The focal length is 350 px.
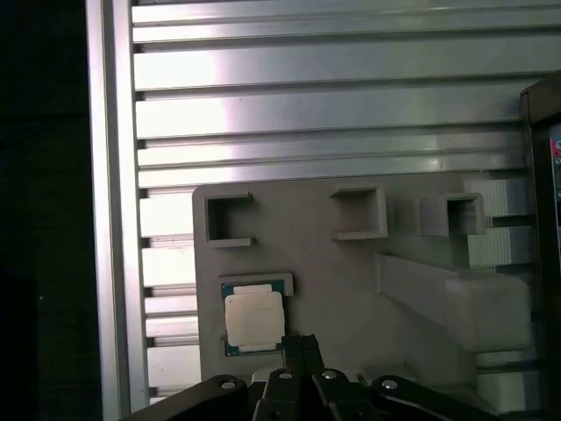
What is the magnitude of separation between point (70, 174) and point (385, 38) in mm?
1105

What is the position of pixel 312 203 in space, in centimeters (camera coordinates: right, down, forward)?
(2.7, -0.9, 27.7)

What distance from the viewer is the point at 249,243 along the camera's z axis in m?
0.236

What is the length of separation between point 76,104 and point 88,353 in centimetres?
78.4

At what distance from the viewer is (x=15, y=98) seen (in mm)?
1093

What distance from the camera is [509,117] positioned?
0.944 ft

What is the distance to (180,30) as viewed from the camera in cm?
28.6

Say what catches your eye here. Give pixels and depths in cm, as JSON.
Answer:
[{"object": "fixture", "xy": [333, 264], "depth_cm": 27.6}, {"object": "tabletop", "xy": [307, 115], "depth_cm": 28.5}]

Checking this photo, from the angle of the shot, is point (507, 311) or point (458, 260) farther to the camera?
point (458, 260)

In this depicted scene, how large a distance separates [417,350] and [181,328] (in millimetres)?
190

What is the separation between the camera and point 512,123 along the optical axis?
289 millimetres

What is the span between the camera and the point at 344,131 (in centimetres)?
28.6

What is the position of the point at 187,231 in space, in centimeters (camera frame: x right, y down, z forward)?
(-7.4, 1.5, 28.1)

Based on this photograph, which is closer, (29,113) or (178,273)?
(178,273)

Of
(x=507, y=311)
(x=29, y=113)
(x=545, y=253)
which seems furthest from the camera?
(x=29, y=113)

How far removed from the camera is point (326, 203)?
27.7 cm

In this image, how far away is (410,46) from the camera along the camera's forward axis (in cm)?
28.8

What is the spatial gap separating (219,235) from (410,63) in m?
0.211
